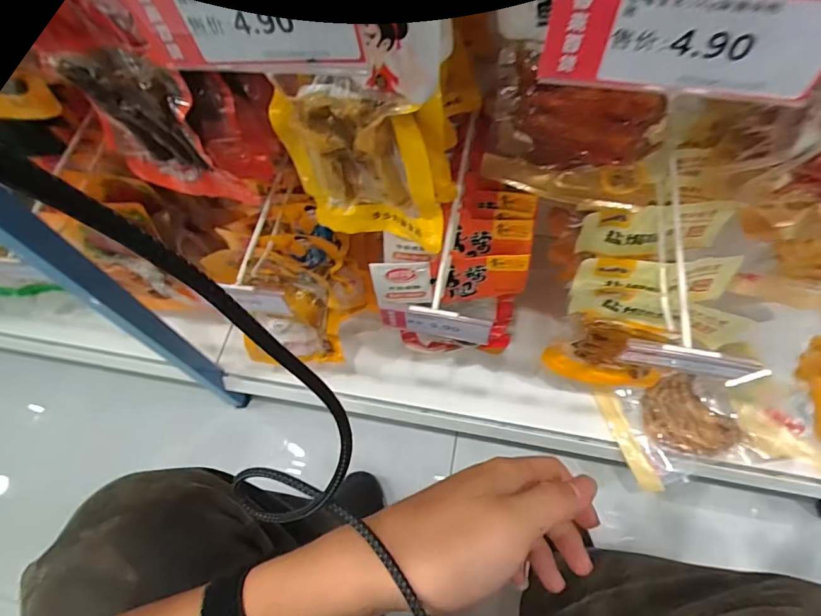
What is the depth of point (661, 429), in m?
0.66
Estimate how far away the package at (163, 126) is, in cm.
42.0
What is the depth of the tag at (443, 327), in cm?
42.4
